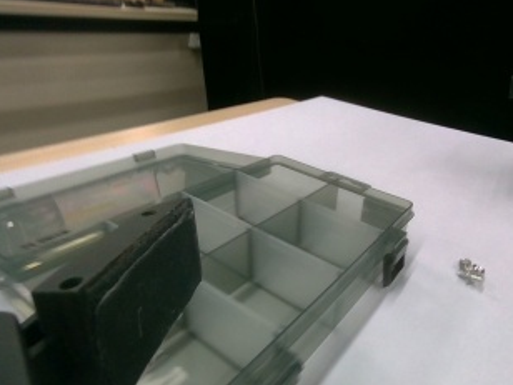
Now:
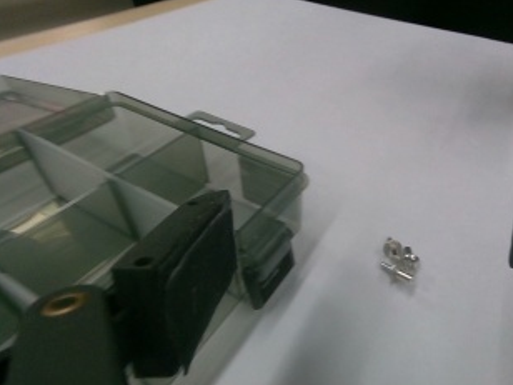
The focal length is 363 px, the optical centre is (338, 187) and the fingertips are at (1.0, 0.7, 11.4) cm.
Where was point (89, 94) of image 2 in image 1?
[255, 157]
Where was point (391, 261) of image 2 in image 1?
[464, 271]
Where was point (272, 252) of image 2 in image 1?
[400, 248]
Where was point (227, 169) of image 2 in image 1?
[350, 208]
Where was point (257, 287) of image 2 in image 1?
[390, 268]
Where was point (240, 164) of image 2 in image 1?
[364, 203]
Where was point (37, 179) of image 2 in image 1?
[232, 202]
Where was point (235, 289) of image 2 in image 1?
[370, 274]
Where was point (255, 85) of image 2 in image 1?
[347, 162]
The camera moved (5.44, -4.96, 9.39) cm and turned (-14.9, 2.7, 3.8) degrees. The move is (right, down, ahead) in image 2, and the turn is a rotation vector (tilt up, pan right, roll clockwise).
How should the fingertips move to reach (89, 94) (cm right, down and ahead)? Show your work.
In image 1: (255, 157)
Lens distortion: small
Without the rotation = (255, 157) rotated by (14.9, -2.7, -3.8) degrees = (226, 63)
Shift in x = 226 - 89 = 137 px
Pixels from centre = 226 - 338 = -112 px
Depth = (focal length × move right - pixels from centre × move ahead) / shift = (363 × 5.44 - (-112) × 9.39) / 137 = (1974.72 - (-1051.68)) / 137 = 3026.4 / 137 = 22.1 cm
Right of the camera ≈ -15.4 cm
Down from the camera ≈ -5.7 cm
Offset = (right, down, depth) - fingertips = (-15.4, -5.7, 22.1) - (1.0, 0.7, 11.4) = (-16.4, -6.4, 10.7) cm
Between the fingers? no
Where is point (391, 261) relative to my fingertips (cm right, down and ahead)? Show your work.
In image 1: (464, 271)
Lens distortion: small
Without the rotation = (464, 271) rotated by (14.9, -2.7, -3.8) degrees = (444, 167)
Shift in y = 167 - 261 = -94 px
Pixels from centre = 167 - 187 = -20 px
Depth = (focal length × move down - pixels from centre × move ahead) / shift = (363 × (-4.96) - (-20) × 9.39) / (-94) = (-1800.48 - (-187.8)) / (-94) = -1612.68 / (-94) = 17.2 cm
Right of the camera = (x - centre x) × depth / focal length = (391 - 338) × 17.2 / 363 = 2.5 cm
Down from the camera = (y - centre y) × depth / focal length = (261 - 187) × 17.2 / 363 = 3.5 cm
Offset = (right, down, depth) - fingertips = (2.5, 3.5, 17.2) - (1.0, 0.7, 11.4) = (1.5, 2.8, 5.8) cm
Between the fingers? no
